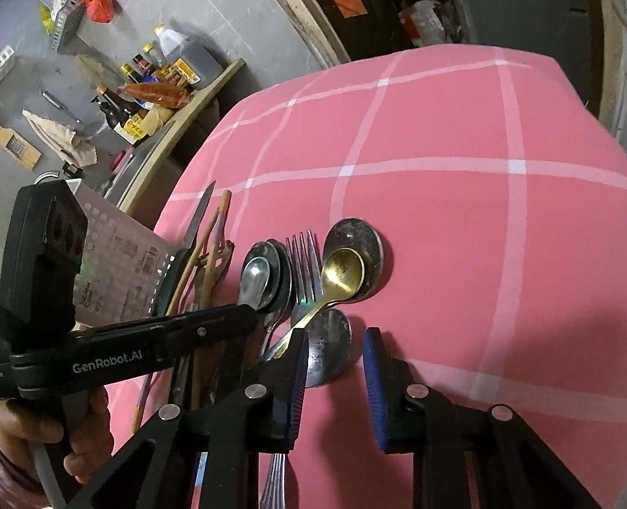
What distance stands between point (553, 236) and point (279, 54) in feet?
2.49

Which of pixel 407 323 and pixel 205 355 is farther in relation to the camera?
pixel 205 355

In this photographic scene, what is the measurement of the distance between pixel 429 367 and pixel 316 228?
0.352 ft

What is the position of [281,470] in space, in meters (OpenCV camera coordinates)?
(-0.018, 0.108, 0.113)

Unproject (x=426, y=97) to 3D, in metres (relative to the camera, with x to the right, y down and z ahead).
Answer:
(0.078, -0.113, 0.169)

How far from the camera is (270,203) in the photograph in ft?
0.70

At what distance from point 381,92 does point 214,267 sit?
7.82 inches

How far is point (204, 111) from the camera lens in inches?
28.12

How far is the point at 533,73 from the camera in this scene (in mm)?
121

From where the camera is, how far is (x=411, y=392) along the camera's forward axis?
0.242 feet

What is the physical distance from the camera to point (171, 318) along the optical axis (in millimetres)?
135

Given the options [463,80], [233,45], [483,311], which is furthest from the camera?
[233,45]

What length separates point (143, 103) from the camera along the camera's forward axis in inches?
27.32

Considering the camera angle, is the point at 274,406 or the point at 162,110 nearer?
the point at 274,406

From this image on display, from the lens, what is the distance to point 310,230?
17.9 cm

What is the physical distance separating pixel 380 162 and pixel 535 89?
120mm

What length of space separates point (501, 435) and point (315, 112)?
261mm

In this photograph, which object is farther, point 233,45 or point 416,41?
point 416,41

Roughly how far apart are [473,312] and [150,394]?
25.4 cm

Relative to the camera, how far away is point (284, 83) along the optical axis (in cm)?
35.1

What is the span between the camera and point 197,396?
0.17 metres

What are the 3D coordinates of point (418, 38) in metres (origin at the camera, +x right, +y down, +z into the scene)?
(0.503, -1.097, 1.056)

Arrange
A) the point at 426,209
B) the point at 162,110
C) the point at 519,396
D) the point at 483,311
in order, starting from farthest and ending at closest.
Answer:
the point at 162,110 → the point at 426,209 → the point at 483,311 → the point at 519,396
